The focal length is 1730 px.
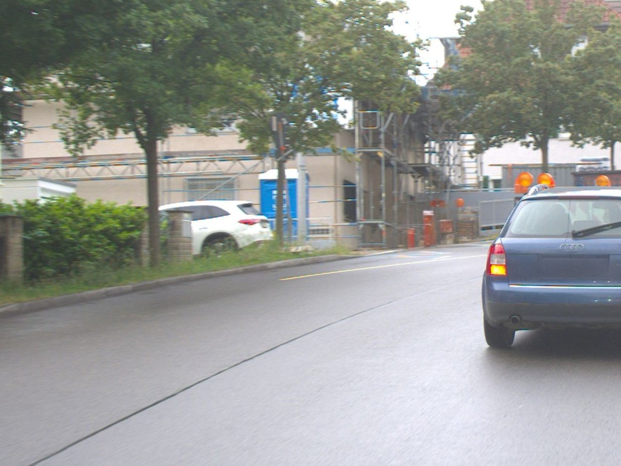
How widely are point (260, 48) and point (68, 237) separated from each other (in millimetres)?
5844

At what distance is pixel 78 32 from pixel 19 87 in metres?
4.98

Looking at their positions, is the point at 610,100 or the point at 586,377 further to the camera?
the point at 610,100

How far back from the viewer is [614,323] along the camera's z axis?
13.8 metres

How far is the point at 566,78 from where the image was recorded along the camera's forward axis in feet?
163

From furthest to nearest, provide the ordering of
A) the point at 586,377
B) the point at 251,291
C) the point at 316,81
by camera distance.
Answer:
1. the point at 316,81
2. the point at 251,291
3. the point at 586,377

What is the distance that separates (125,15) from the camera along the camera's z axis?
22096 millimetres

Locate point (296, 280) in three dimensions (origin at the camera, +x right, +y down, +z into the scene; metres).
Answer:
(-0.21, 0.73, 27.20)

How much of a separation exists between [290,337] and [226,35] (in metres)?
11.6

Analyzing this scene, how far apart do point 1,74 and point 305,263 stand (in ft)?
30.1

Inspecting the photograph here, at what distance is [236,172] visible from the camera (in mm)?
50748

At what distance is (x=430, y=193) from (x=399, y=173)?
1.45 metres

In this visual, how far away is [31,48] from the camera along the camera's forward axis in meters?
20.6

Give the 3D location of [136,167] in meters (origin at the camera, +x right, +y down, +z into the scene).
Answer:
(-5.16, -1.94, 51.38)

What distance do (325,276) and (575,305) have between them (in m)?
14.5

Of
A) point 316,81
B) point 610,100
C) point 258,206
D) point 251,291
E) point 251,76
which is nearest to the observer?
point 251,291

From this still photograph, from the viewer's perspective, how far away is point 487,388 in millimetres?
12898

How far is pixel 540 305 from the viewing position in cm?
1396

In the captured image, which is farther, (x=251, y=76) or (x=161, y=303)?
(x=251, y=76)

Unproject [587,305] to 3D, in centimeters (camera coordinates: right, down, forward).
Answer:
(222, 58, 1381)

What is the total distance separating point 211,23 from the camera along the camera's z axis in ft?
86.6

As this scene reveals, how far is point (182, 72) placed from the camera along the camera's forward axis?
91.3 feet

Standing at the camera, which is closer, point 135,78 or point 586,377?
point 586,377
